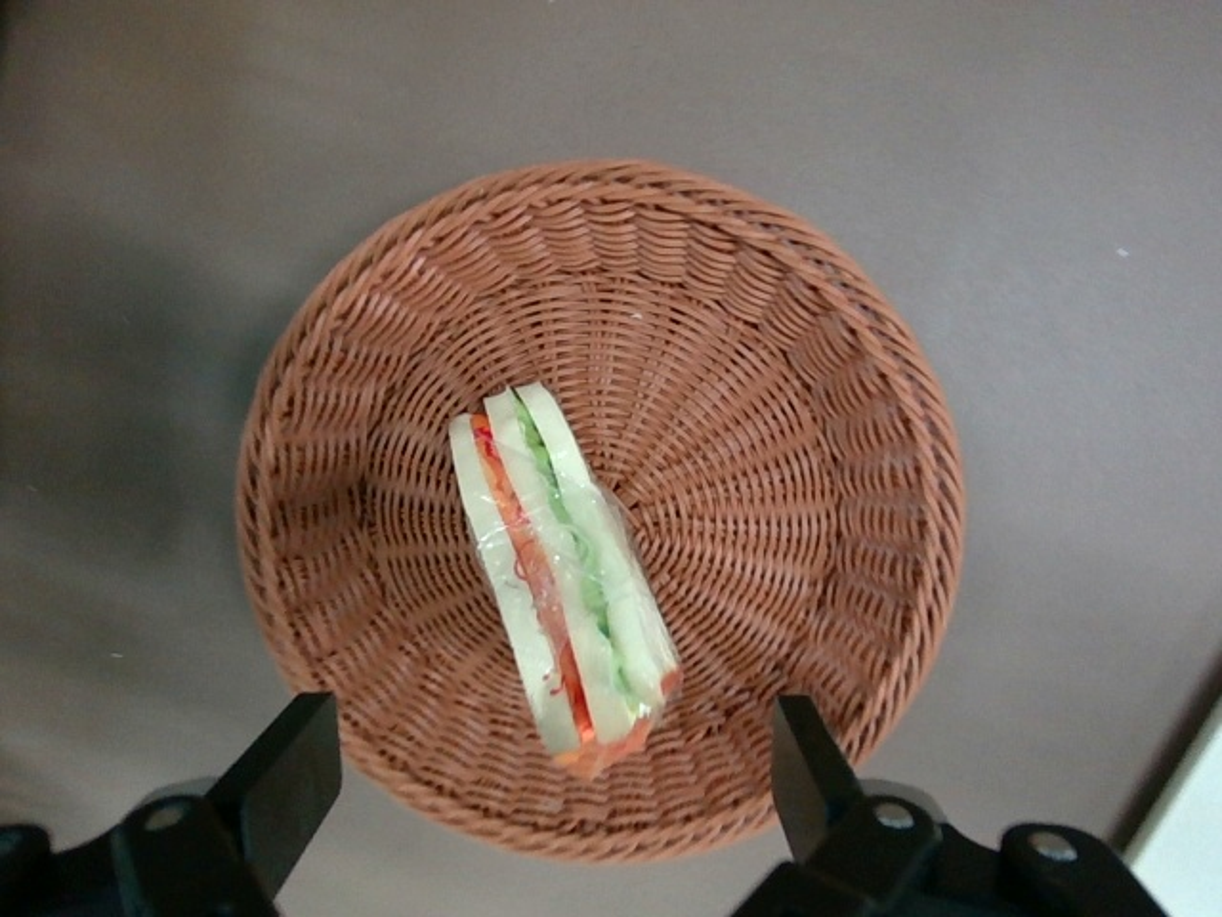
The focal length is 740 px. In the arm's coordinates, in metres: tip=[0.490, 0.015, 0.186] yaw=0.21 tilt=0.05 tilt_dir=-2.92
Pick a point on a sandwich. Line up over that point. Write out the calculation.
Sandwich: pixel (596, 658)
Spot straight below the gripper: (594, 570)
Error right in the image ≈ 0.001 m
Error up in the image ≈ -0.023 m
Image right, in the arm's axes = (cos(yaw), sin(yaw)) = (cos(0.21), sin(0.21)) = (0.978, 0.208)
Image up, in the arm's axes = (-sin(yaw), cos(yaw)) = (-0.208, 0.978)
Move = error right * image right + error up * image up = 0.001 * (0.978, 0.208) + (-0.023) * (-0.208, 0.978) = (0.006, -0.022) m
New position = tip + move = (0.490, 0.015) + (0.006, -0.022) = (0.496, -0.007) m
Distance to move = sqrt(0.006^2 + (-0.022)^2) = 0.023 m
Lined up before the move (within 0.02 m)? 0.023 >= 0.02, so no
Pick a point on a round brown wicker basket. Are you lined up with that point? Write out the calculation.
Round brown wicker basket: pixel (745, 390)
Spot straight below the gripper: (594, 570)
Error right in the image ≈ 0.061 m
Error up in the image ≈ 0.057 m
Image right, in the arm's axes = (cos(yaw), sin(yaw)) = (cos(0.21), sin(0.21)) = (0.978, 0.208)
Image up, in the arm's axes = (-sin(yaw), cos(yaw)) = (-0.208, 0.978)
Move = error right * image right + error up * image up = 0.061 * (0.978, 0.208) + 0.057 * (-0.208, 0.978) = (0.048, 0.068) m
New position = tip + move = (0.490, 0.015) + (0.048, 0.068) = (0.538, 0.083) m
Distance to move = sqrt(0.048^2 + 0.068^2) = 0.083 m
Lined up (within 0.02 m)? 0.083 >= 0.02, so no
